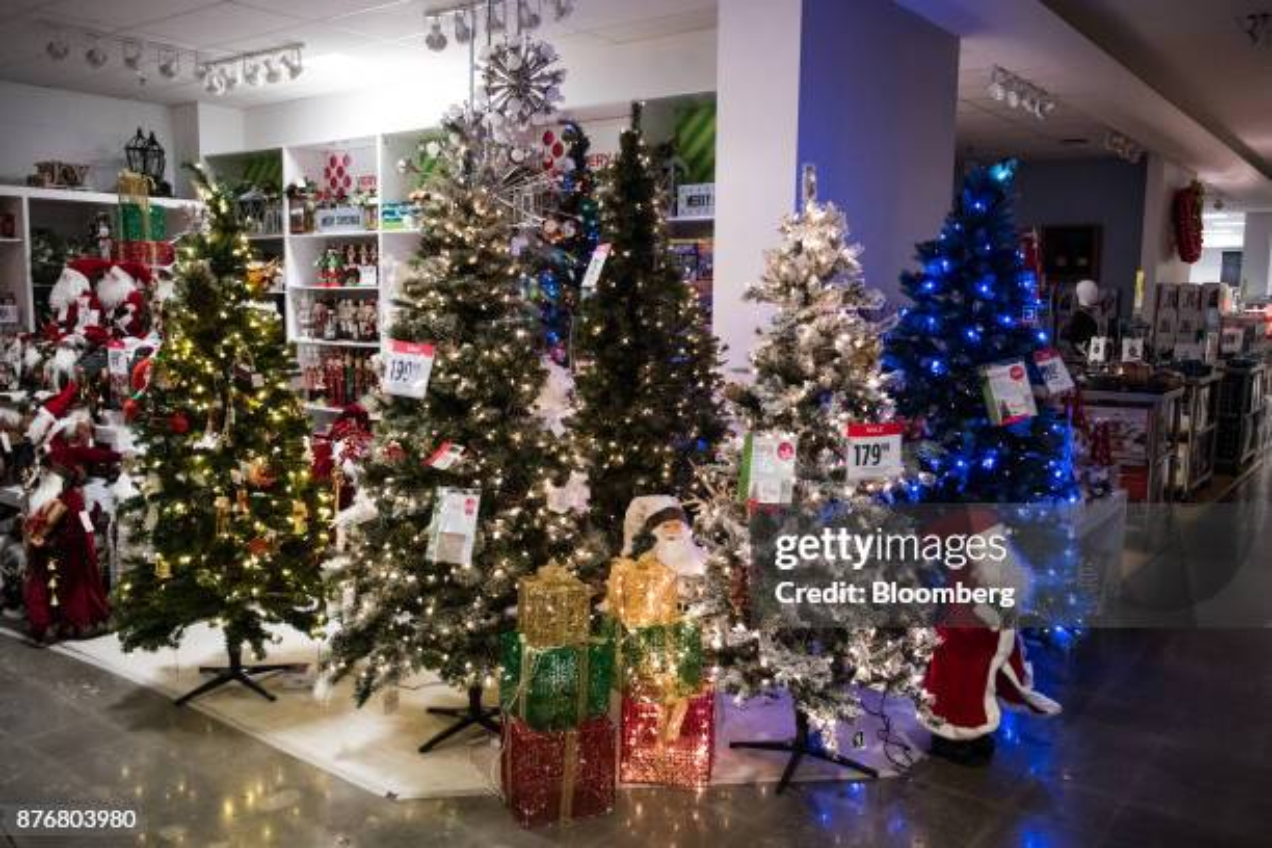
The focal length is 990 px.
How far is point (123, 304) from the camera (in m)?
5.035
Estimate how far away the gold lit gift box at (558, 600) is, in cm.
312.9
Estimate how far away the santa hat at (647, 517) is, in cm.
378.1
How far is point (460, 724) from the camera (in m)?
3.695
